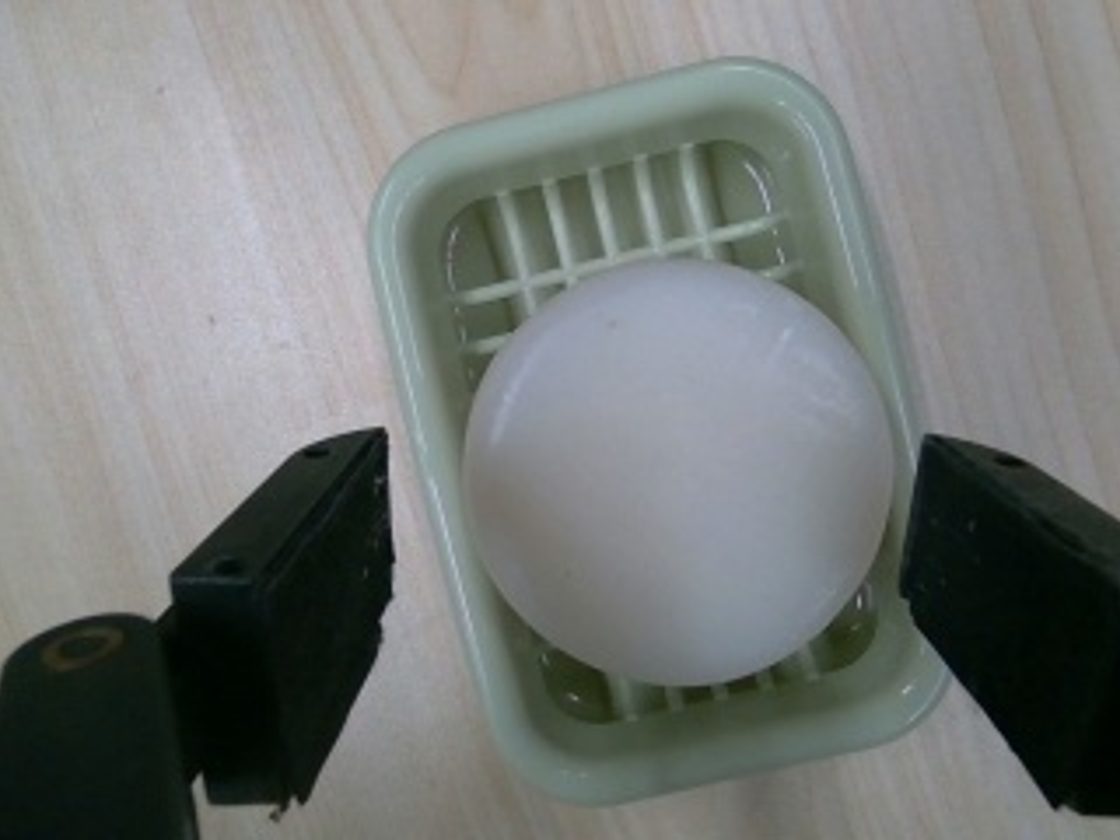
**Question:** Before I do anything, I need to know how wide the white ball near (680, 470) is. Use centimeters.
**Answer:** about 6.5cm

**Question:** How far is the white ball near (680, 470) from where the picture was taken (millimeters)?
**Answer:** about 111mm

